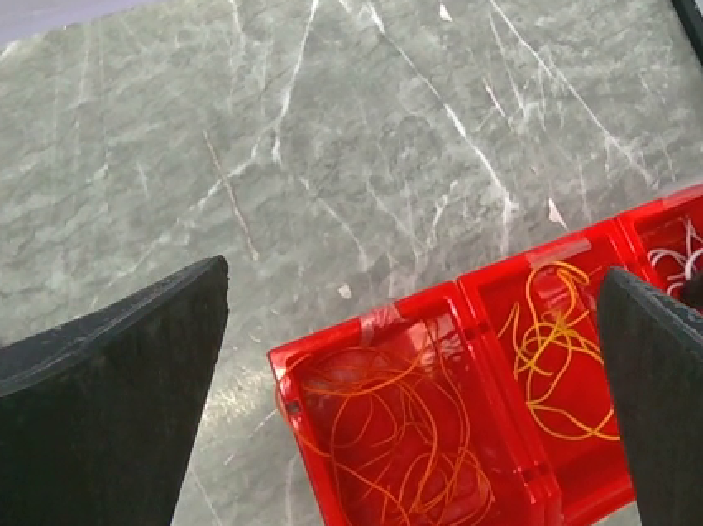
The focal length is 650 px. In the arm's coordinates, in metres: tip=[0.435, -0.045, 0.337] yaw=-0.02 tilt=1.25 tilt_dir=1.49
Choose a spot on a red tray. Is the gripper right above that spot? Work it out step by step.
Red tray: pixel (429, 308)
Going straight down, the gripper lands at: (339, 387)
Offset right in the picture: about 0.048 m
Offset up in the picture: about 0.043 m
Picture right, in the arm's axes = (cos(yaw), sin(yaw)) = (cos(-0.02), sin(-0.02)) = (1.000, -0.020)
Picture up, in the arm's axes = (-sin(yaw), cos(yaw)) = (0.020, 1.000)
Move = offset right * picture right + offset up * picture up = 0.048 * (1.000, -0.020) + 0.043 * (0.020, 1.000) = (0.049, 0.042) m
New position = tip + move = (0.435, -0.045) + (0.049, 0.042) = (0.484, -0.003) m
Length of the move = sqrt(0.049^2 + 0.042^2) = 0.065 m
Lined up (within 0.02 m)? 0.065 >= 0.02, so no
